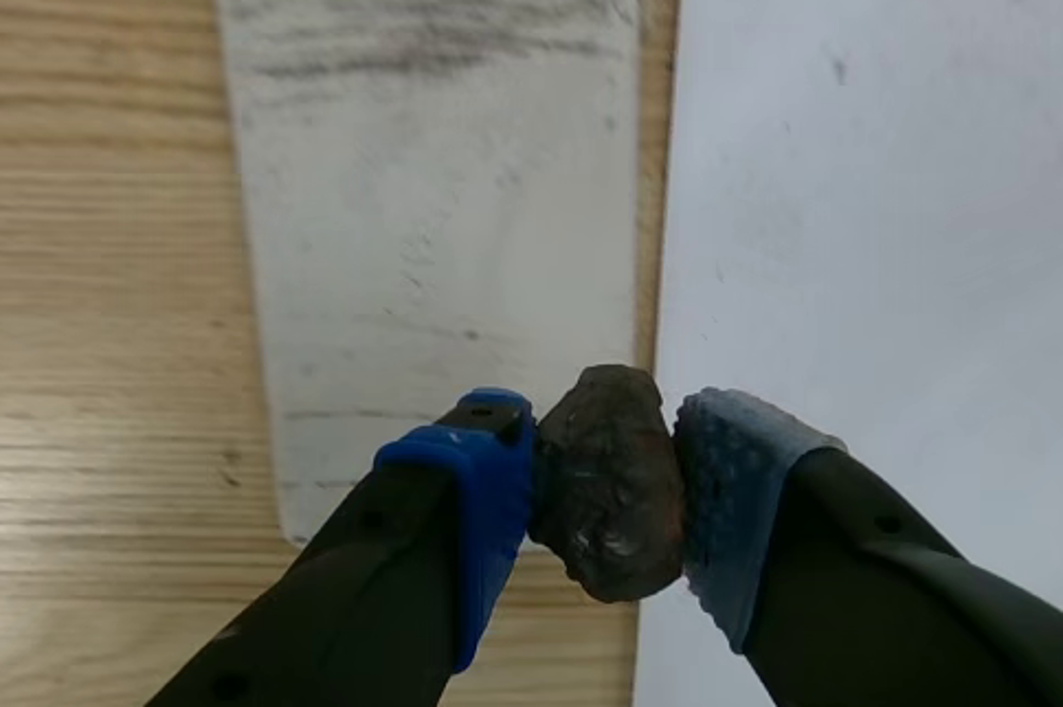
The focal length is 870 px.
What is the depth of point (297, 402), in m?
0.14
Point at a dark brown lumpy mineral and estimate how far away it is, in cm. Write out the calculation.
Position in the image: (607, 486)
Edges: (606, 365), (606, 600)
Apparent span = 600 − 365 = 235 px
True span ≈ 3.6 cm
Distance from the camera = focal length × true span ÷ apparent span = 870 × 3.6 ÷ 235 = 13.3 cm
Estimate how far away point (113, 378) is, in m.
0.15
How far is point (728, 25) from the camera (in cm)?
13.2
